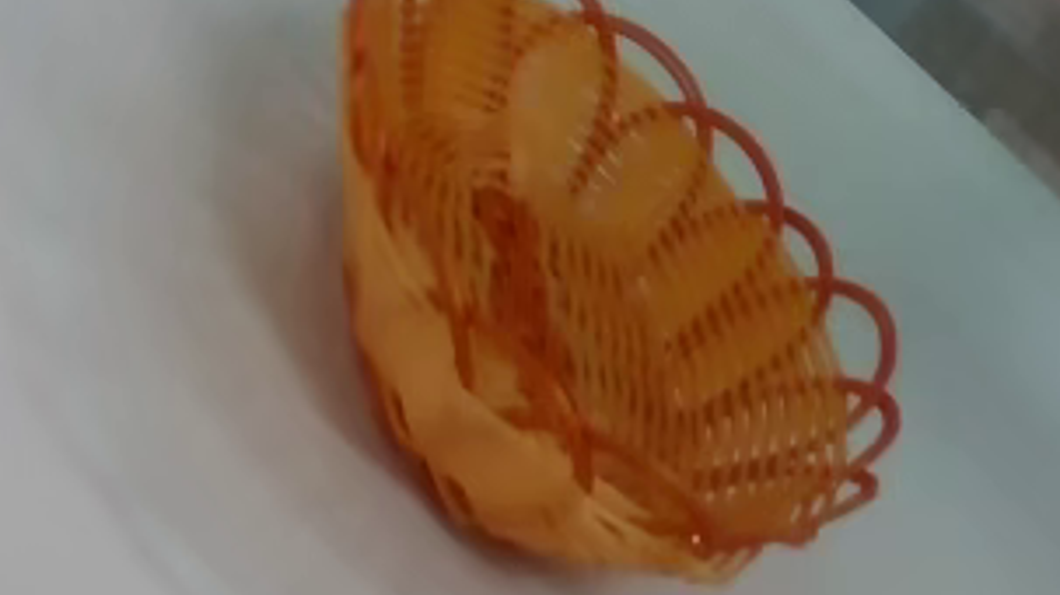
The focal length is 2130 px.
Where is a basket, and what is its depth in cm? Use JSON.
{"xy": [596, 323], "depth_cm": 44.2}
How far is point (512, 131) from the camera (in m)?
0.453
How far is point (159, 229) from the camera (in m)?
0.394
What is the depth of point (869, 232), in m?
0.630
